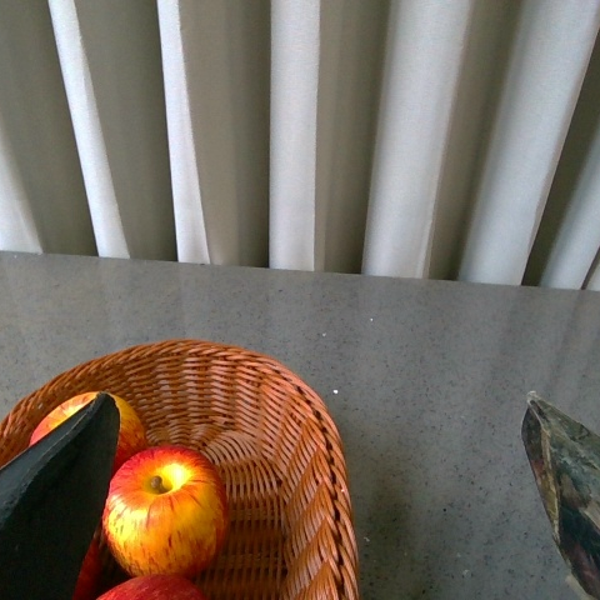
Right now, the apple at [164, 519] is 19.3 cm from the gripper tips.
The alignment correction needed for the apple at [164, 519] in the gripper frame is 6.4 cm to the left and 15.7 cm down.
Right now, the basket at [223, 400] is 31.6 cm from the gripper tips.
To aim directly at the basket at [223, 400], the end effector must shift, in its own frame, down.
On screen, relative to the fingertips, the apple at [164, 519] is lower.
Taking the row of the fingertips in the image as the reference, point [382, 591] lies below it.
